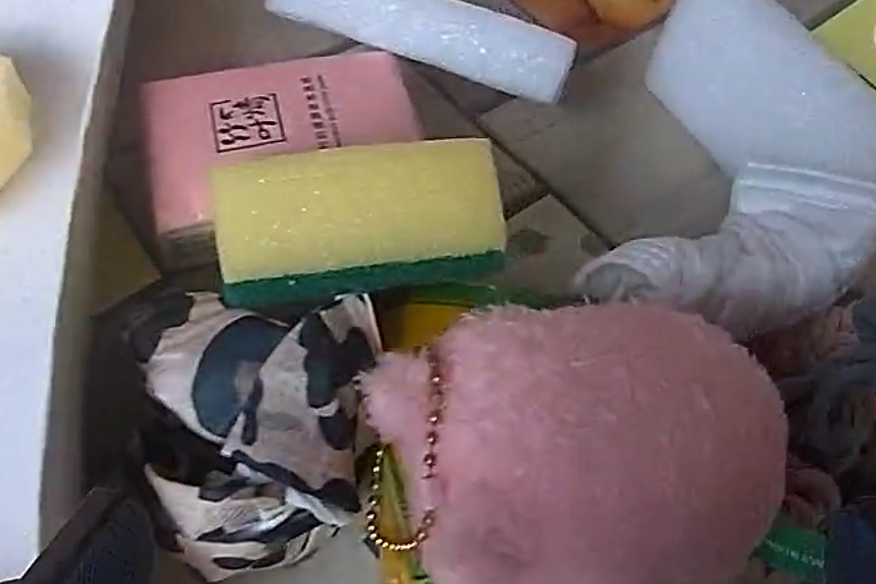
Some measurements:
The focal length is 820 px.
Question: Which wording, closer to or farther from, turns 'the pink plush is ___ the lens than the pink packet at pixel (276,120)' into an incorrect statement?
A) farther from B) closer to
Answer: A)

Question: Someone ordered these by distance from the lens, farthest first: the pink plush, then the pink packet at pixel (276,120). Is that correct or wrong?
A) correct B) wrong
Answer: B)

Question: To look directly at the pink plush, should a person sharing the camera's viewpoint turn right or left?
A) left B) right
Answer: B)

Question: If you stood in front of the camera facing into its lens, which hand would be on the side of the patterned cloth at pixel (236,423): left or right?
A) right B) left
Answer: A)

Question: If you stood in front of the camera facing into its lens, which hand would be on the side of the pink plush: left or right?
A) right B) left
Answer: B)

Question: Sweeping the pink packet at pixel (276,120) closer to the rolled white sock at pixel (751,245): fingers go on which side of the pink packet at pixel (276,120), left or right, in the camera view?
A) left B) right
Answer: A)

